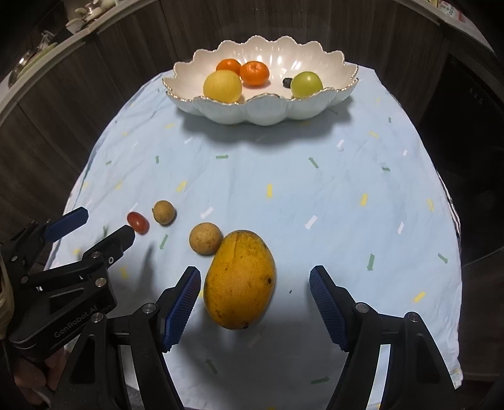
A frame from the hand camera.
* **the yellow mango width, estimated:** 4.7 cm
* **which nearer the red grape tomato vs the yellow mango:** the yellow mango
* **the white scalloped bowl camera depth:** 16.7 cm
